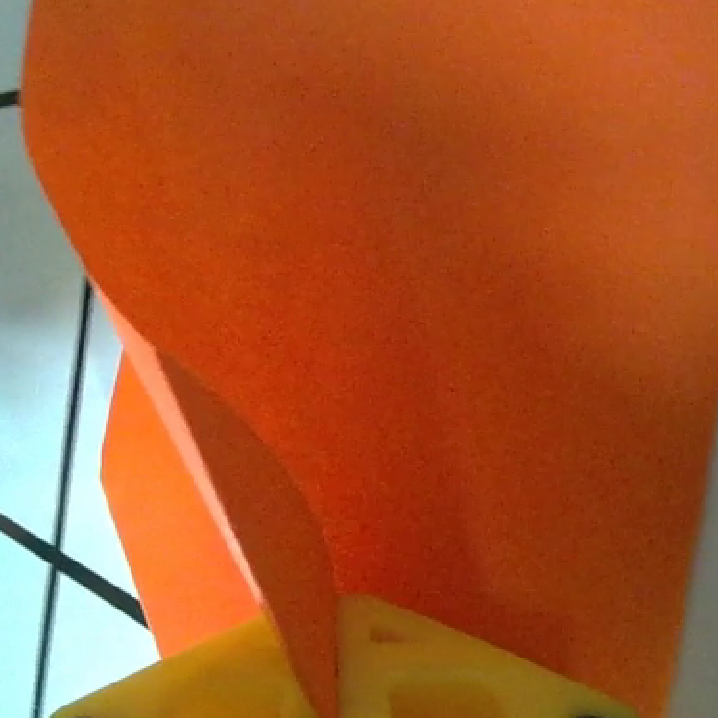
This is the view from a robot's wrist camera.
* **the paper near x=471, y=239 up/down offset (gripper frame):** up by 4.3 centimeters
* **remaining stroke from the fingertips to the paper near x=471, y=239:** 2.5 centimeters
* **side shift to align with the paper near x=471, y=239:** right by 1.7 centimeters
